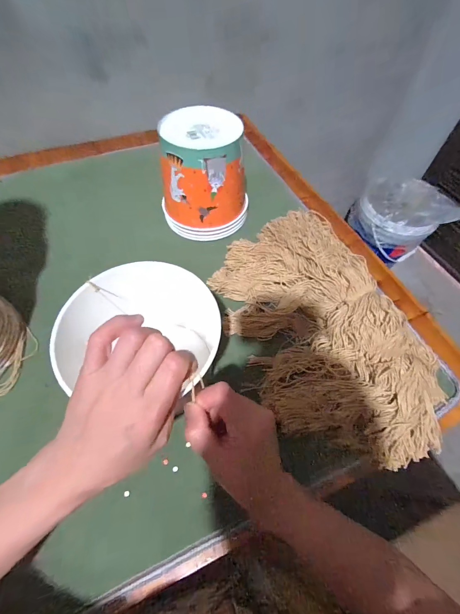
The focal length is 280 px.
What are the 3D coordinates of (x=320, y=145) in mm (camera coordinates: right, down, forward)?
(352, -624, 1073)

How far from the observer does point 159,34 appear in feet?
1.988

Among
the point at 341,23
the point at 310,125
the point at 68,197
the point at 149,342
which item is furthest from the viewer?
the point at 310,125

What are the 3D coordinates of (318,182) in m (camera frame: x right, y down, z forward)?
(0.372, -0.524, 1.170)

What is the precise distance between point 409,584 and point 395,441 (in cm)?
12.1

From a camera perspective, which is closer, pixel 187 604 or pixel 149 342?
pixel 149 342

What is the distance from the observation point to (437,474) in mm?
597

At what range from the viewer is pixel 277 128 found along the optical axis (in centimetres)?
103.8

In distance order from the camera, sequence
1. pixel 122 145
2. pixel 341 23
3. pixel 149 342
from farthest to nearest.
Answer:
pixel 341 23 → pixel 122 145 → pixel 149 342

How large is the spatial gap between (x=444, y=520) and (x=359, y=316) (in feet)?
1.748

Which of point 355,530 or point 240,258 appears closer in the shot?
point 355,530

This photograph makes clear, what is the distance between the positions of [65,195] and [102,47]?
31.2 centimetres

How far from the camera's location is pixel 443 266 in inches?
51.73

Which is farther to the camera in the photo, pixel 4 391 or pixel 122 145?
pixel 122 145

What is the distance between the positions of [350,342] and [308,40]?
99.3 centimetres

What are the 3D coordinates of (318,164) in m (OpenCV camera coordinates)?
(0.356, -0.576, 1.121)

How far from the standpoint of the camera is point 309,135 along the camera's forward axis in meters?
1.051

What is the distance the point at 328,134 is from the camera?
104.4cm

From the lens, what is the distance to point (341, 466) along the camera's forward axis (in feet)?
1.029

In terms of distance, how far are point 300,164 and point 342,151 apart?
0.161 m

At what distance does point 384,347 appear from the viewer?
1.129 ft

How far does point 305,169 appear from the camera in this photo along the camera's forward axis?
44.94 inches

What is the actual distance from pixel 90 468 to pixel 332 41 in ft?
3.962
